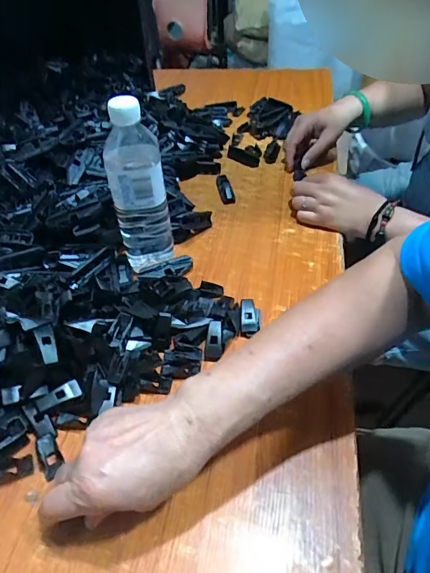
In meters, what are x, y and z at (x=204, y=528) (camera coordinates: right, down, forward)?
(-0.009, 0.190, 0.329)

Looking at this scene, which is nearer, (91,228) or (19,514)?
(19,514)

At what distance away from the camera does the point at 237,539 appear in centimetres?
32.2

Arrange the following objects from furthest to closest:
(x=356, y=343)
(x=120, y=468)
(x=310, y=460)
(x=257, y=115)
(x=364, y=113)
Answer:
(x=257, y=115) → (x=364, y=113) → (x=310, y=460) → (x=356, y=343) → (x=120, y=468)

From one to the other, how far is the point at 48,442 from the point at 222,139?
2.023ft

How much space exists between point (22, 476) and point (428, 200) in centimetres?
69.4

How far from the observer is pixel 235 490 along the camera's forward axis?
34.8cm

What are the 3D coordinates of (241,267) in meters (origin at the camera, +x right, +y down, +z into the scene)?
(0.036, -0.025, 0.559)

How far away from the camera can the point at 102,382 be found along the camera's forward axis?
1.355ft

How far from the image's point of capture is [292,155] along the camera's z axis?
707 mm

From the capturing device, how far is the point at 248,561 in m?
0.312

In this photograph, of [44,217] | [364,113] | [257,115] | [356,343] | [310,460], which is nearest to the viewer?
[356,343]

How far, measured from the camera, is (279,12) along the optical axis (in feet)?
7.082

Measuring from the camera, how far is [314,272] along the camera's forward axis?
54.2cm

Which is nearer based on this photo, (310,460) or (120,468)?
(120,468)

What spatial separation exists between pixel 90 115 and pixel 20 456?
586 millimetres

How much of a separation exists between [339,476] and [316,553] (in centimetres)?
6.3

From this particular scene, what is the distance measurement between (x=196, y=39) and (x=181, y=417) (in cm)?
265.5

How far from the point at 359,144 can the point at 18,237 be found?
0.796 m

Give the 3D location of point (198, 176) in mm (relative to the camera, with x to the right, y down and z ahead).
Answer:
(-28, -191, 730)

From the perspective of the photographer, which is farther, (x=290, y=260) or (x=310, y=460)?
(x=290, y=260)

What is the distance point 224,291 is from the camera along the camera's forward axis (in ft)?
1.718

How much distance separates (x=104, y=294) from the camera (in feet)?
1.545
